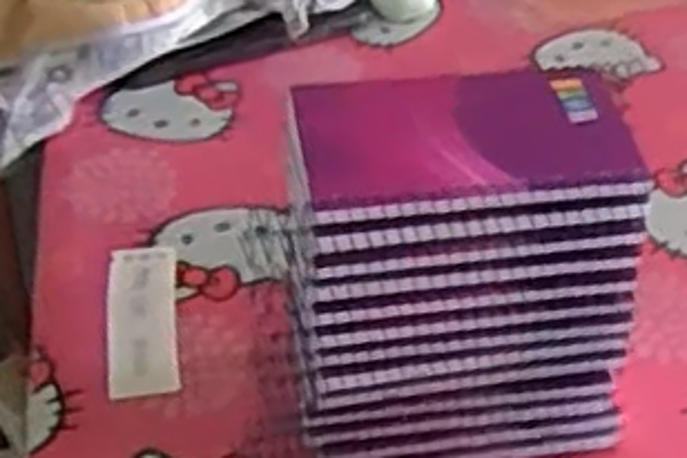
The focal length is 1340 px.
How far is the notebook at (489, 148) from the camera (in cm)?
53.2
